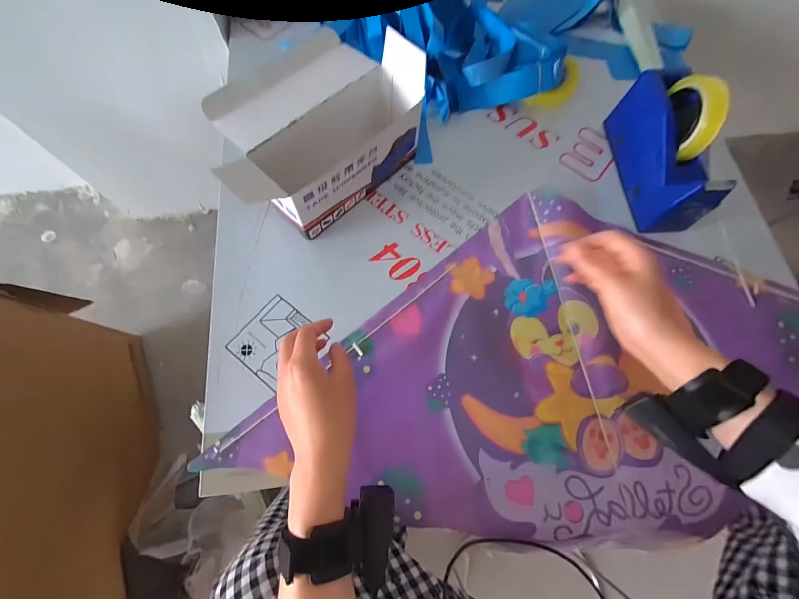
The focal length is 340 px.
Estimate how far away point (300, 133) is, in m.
0.380
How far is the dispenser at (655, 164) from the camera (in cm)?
45.2
